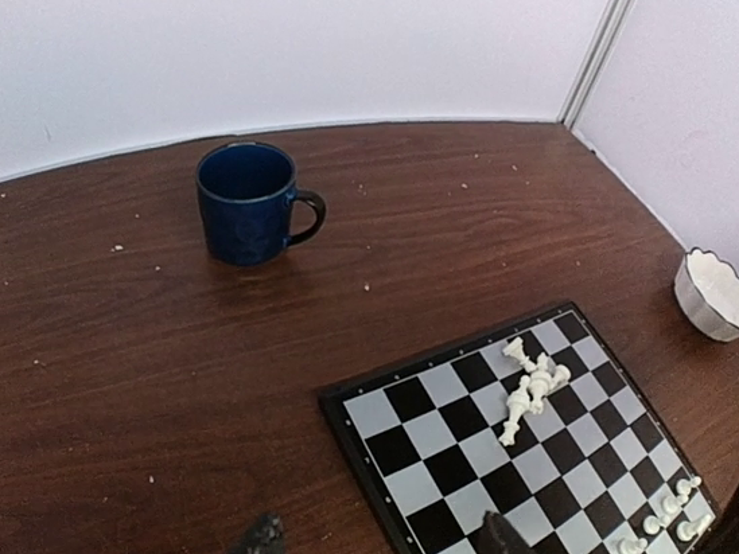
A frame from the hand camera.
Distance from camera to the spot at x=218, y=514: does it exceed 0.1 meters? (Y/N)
Y
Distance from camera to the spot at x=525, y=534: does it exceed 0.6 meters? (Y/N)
N
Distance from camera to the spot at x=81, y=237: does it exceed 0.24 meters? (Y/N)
Y
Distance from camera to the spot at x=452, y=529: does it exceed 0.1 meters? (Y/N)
Y
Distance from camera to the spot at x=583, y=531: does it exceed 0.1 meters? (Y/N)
Y
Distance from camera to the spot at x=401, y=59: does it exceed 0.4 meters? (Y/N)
Y
